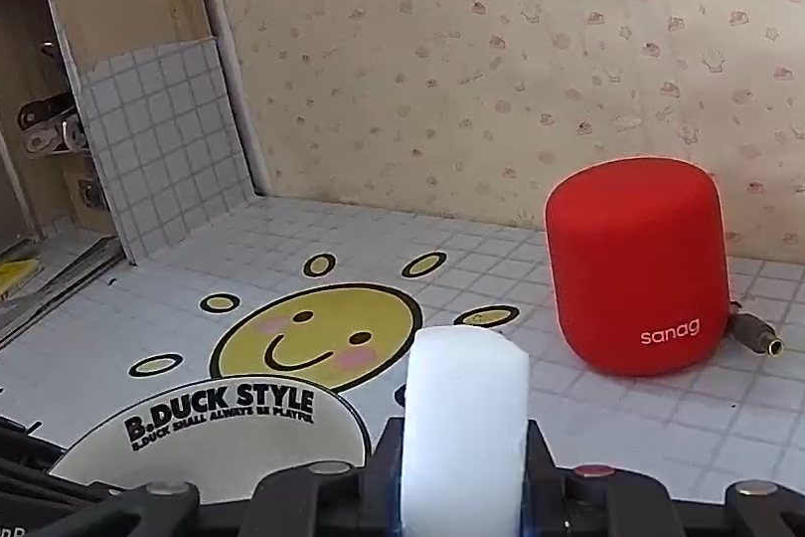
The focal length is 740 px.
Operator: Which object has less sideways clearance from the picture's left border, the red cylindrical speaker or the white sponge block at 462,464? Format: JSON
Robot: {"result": "the white sponge block"}
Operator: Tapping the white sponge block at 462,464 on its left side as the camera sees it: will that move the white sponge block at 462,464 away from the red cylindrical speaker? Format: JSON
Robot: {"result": "no"}
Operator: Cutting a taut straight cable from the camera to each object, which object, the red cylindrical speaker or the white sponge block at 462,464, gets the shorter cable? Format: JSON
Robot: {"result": "the white sponge block"}
